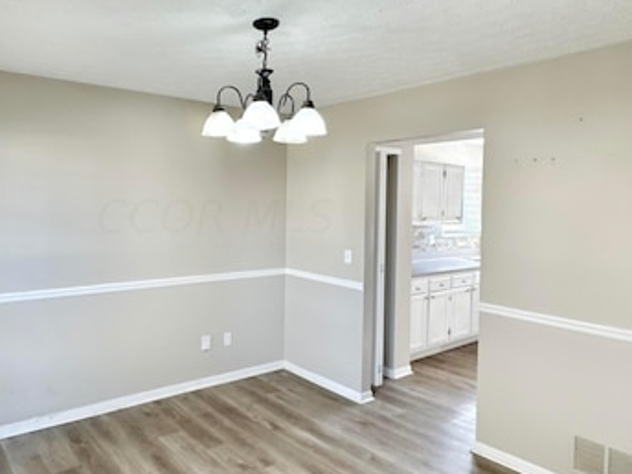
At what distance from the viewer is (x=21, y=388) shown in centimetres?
288

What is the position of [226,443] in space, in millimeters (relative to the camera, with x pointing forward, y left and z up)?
(3136, 633, -1375)

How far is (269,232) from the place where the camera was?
4.40 metres

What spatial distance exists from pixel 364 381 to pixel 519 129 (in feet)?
7.28

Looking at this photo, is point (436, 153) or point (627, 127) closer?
point (627, 127)

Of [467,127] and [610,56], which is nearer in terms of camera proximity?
[610,56]

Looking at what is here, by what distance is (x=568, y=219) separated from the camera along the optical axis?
9.91ft

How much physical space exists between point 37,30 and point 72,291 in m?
1.82

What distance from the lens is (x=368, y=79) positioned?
11.0 ft

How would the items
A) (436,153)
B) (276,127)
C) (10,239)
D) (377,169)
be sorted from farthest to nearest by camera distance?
(436,153) → (377,169) → (10,239) → (276,127)

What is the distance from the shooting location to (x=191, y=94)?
11.6 feet

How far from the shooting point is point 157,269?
3.59 meters

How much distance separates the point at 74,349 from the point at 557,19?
3444 mm

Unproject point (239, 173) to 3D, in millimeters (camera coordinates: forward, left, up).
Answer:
(4088, 718, 573)

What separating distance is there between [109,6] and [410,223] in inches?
135

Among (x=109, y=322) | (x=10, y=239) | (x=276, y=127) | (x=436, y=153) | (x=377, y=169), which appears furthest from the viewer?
(x=436, y=153)

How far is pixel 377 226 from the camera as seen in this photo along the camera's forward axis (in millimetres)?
4029

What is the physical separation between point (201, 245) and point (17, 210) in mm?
1500

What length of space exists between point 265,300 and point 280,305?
0.63 ft

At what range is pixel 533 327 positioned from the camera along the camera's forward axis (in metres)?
3.18

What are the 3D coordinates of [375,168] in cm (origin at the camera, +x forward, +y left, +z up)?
(399, -42, 58)

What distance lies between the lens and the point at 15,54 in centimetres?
236
